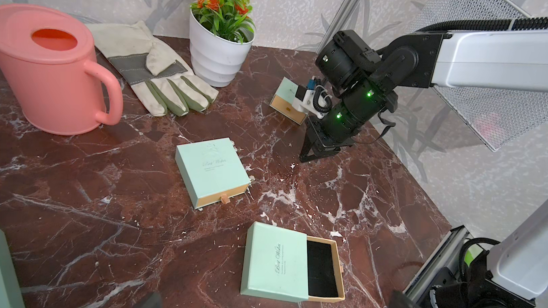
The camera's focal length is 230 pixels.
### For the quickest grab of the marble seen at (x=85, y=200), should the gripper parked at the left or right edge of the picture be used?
left

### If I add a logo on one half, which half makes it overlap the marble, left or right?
left

